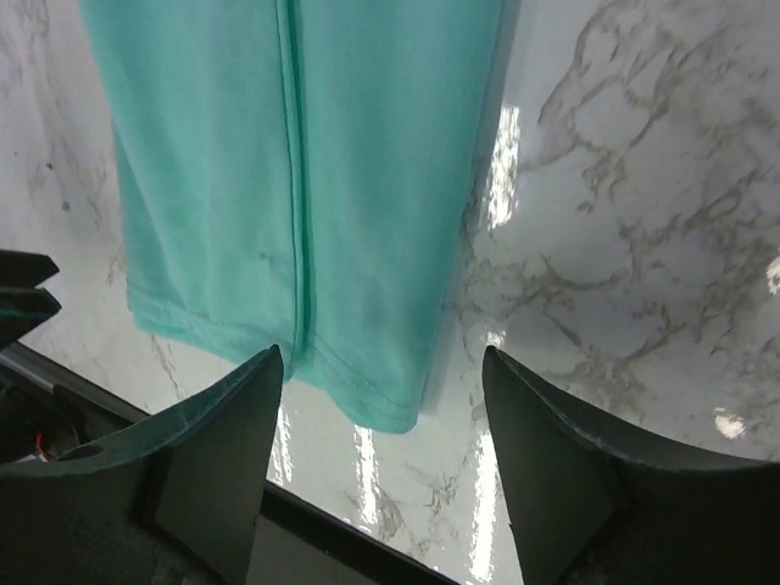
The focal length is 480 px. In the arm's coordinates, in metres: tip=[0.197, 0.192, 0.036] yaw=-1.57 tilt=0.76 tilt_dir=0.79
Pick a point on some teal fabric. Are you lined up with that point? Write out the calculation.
Teal fabric: pixel (296, 137)
Where the gripper would land, going straight down: (415, 336)
Offset right in the image ≈ -0.049 m
Offset up in the image ≈ 0.065 m
Image right, in the arm's axes = (cos(yaw), sin(yaw)) = (cos(-1.57), sin(-1.57)) = (0.001, -1.000)
Image up, in the arm's axes = (-sin(yaw), cos(yaw)) = (1.000, 0.001)
Move = offset right × image right + offset up × image up = -0.049 × (0.001, -1.000) + 0.065 × (1.000, 0.001) = (0.065, 0.049) m
New position = tip + move = (0.197, 0.192) + (0.065, 0.049) = (0.262, 0.241) m
Length of the move = √(0.065² + 0.049²) = 0.081 m
Lined up (within 0.02 m)? 0.081 ≥ 0.02, so no
